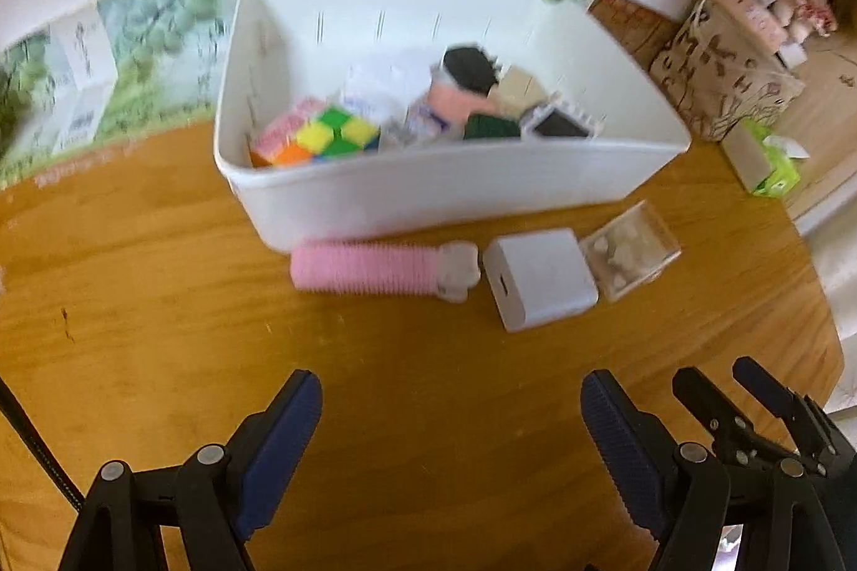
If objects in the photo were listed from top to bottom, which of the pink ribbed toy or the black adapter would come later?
the pink ribbed toy
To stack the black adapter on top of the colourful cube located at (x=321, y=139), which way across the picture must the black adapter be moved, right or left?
left
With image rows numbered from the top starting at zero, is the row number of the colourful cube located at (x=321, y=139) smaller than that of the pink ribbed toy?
yes
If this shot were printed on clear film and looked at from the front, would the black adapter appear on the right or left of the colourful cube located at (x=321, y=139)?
right
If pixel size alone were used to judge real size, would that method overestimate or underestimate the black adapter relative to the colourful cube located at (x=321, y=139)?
underestimate
